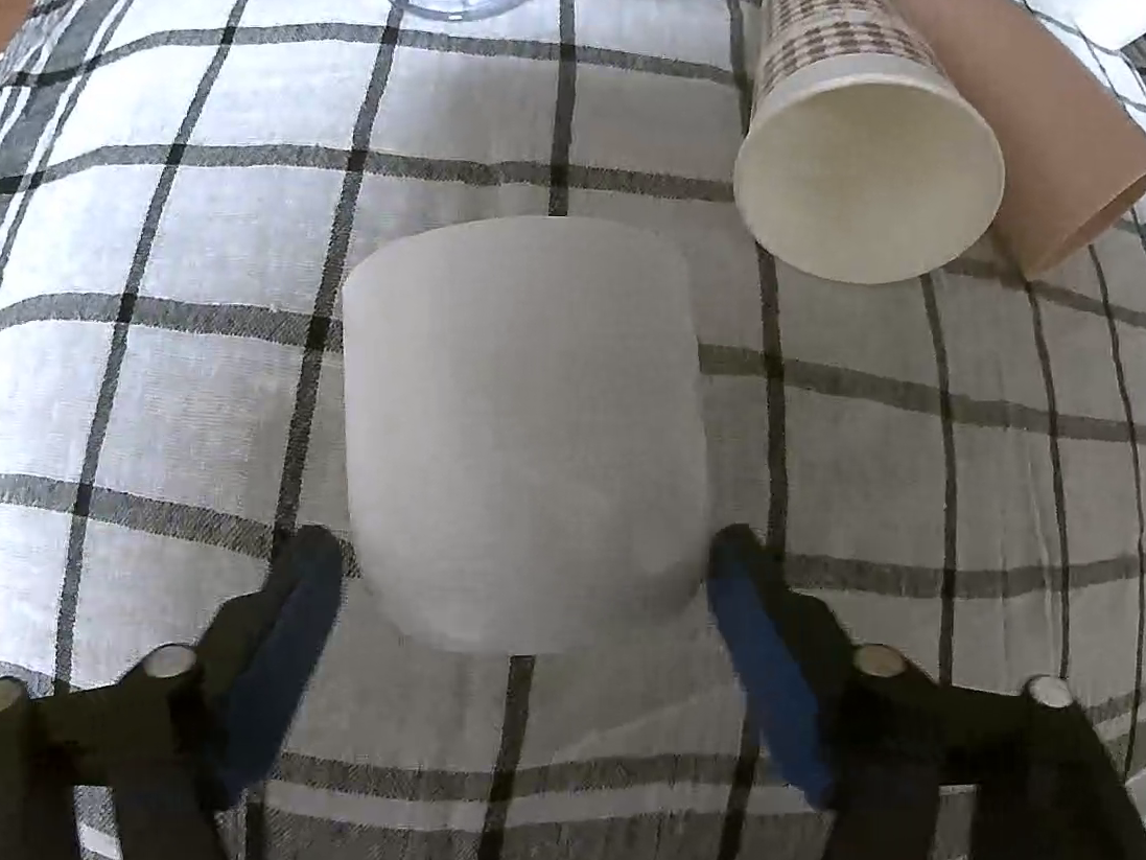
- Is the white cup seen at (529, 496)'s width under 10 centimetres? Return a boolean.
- True
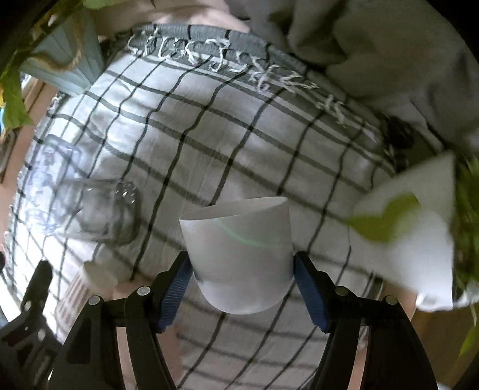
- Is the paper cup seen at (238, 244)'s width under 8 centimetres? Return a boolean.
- True
